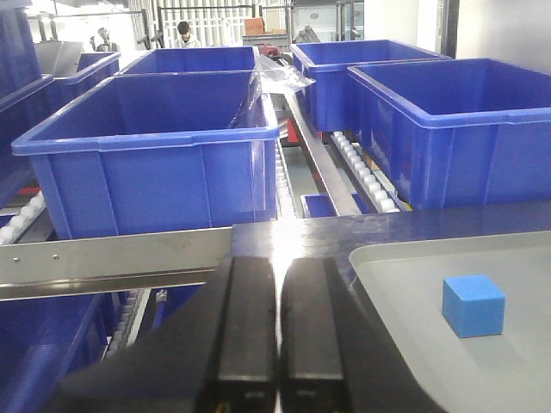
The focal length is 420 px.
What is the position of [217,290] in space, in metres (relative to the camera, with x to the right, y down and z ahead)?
(-0.011, 0.025, 0.100)

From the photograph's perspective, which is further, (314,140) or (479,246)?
(314,140)

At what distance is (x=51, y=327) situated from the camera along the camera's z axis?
48.50 inches

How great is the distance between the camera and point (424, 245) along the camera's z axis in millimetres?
484

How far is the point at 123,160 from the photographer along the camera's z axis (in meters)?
0.59

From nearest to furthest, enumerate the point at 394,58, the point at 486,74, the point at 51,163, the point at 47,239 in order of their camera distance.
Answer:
the point at 51,163, the point at 47,239, the point at 486,74, the point at 394,58

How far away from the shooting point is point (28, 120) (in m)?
0.89

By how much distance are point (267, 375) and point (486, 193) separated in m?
0.65

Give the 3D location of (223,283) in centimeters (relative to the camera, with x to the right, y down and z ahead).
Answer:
(-1.0, 2.4, 10.3)

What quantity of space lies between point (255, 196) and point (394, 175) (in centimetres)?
26.4

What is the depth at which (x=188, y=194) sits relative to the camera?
2.038 feet

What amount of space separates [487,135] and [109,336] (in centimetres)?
114.8

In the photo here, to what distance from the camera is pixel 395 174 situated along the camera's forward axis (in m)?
0.73

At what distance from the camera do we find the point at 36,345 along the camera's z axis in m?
1.24

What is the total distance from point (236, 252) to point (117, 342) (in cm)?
89.4

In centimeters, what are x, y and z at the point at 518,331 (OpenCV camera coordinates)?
(20.8, 12.1, 35.3)

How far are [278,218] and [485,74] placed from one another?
0.61 meters

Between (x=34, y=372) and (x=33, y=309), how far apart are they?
0.546 feet

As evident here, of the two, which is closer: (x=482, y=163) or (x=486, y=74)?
(x=482, y=163)

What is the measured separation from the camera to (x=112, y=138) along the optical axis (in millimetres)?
576

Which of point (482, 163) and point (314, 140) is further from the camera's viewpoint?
point (314, 140)

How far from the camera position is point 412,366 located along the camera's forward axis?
325 mm

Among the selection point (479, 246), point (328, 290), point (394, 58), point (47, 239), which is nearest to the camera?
point (328, 290)
